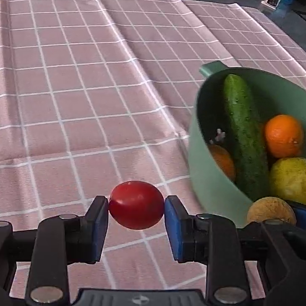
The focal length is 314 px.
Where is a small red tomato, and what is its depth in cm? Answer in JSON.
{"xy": [136, 205], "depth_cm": 14.7}
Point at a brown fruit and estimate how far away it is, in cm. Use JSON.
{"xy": [271, 212], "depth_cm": 15.0}
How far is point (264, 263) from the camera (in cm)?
8.9
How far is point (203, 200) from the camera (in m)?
0.253
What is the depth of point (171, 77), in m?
0.408
